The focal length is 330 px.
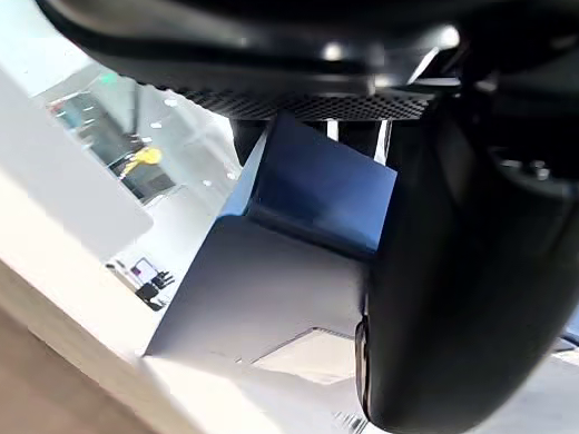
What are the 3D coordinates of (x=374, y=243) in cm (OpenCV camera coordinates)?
(2.1, 0.6, 7.9)

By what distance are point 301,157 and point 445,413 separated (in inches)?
2.62

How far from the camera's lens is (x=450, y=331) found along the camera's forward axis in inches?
2.12

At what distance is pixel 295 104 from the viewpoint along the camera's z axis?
7.5cm

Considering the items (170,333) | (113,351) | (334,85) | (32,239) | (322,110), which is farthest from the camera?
(32,239)

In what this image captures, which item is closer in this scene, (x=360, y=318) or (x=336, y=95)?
(x=336, y=95)

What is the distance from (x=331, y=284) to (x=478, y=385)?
39 mm

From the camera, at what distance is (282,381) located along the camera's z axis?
14.5 centimetres

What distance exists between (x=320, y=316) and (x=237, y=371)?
0.063 metres

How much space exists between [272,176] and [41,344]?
194 millimetres

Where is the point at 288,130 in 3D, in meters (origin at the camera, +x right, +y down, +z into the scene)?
(0.000, -0.023, 0.089)

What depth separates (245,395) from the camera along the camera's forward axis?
0.524 ft

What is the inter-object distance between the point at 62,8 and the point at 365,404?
0.097m

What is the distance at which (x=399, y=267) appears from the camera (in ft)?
0.192

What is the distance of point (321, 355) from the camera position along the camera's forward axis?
4.67 inches

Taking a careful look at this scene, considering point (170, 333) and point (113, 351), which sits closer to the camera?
point (170, 333)

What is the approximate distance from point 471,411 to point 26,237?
1.034 feet

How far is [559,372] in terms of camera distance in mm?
117

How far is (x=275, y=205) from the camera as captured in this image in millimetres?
76

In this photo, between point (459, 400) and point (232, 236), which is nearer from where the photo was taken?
point (459, 400)

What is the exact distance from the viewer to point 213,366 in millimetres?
144

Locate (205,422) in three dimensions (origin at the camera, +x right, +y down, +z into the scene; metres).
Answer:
(-0.056, 0.140, 0.237)

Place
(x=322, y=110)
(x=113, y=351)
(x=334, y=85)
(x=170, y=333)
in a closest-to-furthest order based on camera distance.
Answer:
1. (x=334, y=85)
2. (x=322, y=110)
3. (x=170, y=333)
4. (x=113, y=351)
